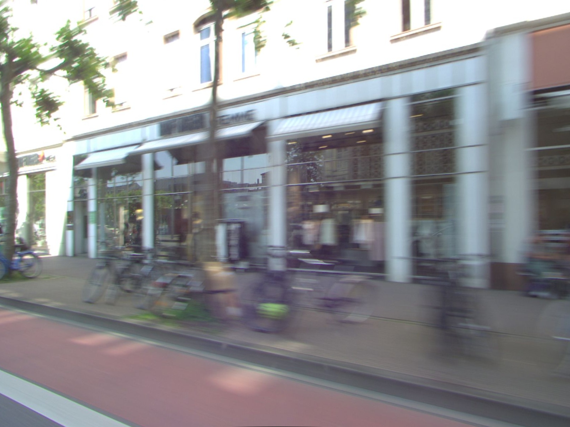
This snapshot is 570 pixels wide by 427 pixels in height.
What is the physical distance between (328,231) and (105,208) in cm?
1024

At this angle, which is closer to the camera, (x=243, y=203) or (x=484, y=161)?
(x=484, y=161)

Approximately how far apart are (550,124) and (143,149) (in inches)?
537

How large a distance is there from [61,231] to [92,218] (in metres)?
2.37

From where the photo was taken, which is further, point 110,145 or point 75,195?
point 75,195

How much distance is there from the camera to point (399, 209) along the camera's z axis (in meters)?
8.82

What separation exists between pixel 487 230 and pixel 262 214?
6.06 metres

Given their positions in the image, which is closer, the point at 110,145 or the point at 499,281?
the point at 499,281

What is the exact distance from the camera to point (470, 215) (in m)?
8.09

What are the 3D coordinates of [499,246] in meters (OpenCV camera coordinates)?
(4.72, 0.69, 7.82)

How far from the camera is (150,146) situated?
40.1 ft

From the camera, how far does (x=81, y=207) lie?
51.8 feet

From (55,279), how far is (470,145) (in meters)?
11.0

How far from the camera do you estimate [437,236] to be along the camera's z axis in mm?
8614

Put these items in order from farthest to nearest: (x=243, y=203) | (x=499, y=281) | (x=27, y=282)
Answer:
(x=243, y=203) > (x=27, y=282) > (x=499, y=281)

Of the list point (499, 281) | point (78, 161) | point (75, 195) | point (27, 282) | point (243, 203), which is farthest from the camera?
point (75, 195)

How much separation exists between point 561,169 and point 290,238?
30.3 ft

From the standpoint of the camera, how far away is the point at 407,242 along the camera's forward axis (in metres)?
8.75

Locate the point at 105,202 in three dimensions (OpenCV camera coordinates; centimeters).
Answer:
(-777, -45, 1497)

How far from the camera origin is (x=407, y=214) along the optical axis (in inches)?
341

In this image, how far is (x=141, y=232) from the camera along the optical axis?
1380 centimetres

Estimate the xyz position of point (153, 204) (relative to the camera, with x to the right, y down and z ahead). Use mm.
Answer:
(-4957, -321, 13021)

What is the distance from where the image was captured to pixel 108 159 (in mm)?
13275
